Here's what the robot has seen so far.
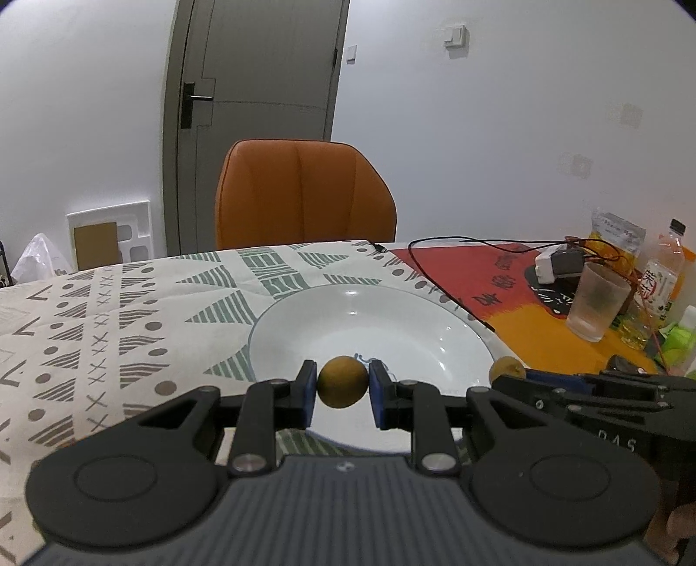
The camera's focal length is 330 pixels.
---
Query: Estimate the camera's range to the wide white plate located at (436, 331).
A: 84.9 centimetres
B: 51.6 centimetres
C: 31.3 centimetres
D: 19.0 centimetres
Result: C
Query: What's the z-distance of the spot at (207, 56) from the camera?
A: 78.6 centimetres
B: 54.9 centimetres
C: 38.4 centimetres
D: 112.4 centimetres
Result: D
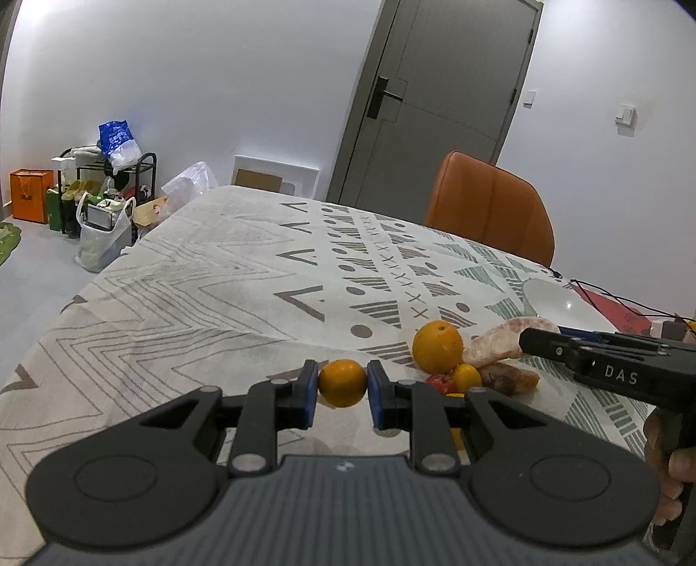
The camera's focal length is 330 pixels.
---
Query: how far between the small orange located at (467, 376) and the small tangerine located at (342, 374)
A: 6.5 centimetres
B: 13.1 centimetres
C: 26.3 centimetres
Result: B
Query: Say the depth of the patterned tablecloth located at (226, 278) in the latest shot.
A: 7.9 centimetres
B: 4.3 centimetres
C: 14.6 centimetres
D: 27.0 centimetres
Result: D
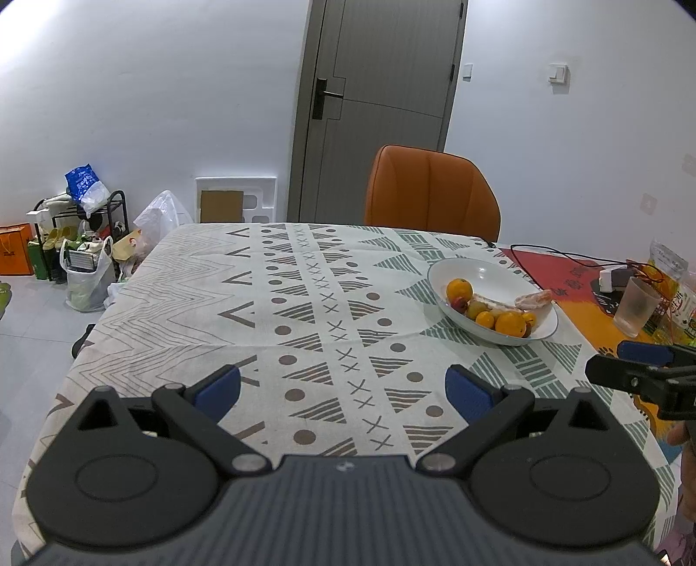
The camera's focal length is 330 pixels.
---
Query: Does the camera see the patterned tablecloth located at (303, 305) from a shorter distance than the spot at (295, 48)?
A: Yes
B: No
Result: A
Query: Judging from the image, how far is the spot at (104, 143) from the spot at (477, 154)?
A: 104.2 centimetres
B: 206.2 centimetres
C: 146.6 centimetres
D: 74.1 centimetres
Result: B
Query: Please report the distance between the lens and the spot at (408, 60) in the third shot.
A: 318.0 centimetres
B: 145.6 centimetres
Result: B
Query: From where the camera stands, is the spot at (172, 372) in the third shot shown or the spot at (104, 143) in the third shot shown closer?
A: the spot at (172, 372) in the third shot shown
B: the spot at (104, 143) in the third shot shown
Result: A
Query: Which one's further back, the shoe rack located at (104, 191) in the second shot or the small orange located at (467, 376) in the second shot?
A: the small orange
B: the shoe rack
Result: B
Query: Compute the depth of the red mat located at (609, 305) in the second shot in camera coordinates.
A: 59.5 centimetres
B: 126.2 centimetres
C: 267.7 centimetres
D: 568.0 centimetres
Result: A
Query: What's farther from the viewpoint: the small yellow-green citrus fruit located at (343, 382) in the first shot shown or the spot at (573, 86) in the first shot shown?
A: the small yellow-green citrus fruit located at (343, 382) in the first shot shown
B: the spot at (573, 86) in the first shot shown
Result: B
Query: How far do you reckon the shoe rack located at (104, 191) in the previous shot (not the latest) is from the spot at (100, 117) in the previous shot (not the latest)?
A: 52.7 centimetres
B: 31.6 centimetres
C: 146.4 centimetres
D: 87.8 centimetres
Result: A
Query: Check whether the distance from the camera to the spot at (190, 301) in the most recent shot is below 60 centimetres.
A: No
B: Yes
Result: B
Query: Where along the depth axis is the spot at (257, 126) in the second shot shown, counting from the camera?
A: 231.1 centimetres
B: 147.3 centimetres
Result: B
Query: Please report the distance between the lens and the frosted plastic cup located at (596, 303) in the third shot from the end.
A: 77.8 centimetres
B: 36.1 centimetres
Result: B
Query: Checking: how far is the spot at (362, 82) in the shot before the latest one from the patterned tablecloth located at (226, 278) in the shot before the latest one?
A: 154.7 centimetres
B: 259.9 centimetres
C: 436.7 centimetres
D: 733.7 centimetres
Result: A
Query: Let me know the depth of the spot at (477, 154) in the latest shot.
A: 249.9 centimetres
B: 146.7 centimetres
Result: B
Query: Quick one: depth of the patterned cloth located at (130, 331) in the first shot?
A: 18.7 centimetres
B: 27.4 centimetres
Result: B
